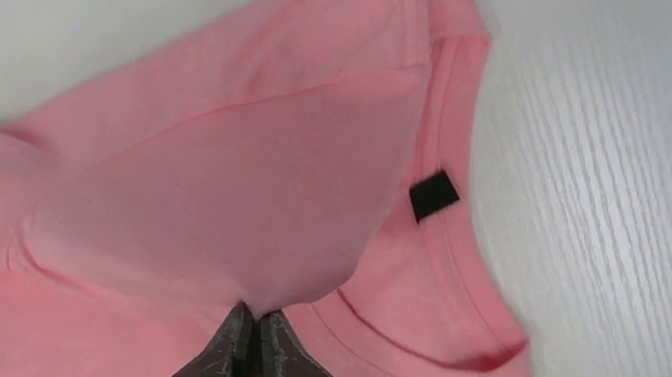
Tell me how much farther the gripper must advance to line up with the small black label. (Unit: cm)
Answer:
9.6 centimeters
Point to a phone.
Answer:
No phone in view, so I can't say.
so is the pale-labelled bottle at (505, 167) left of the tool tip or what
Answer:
I don't see any pale-labelled bottle in this image.
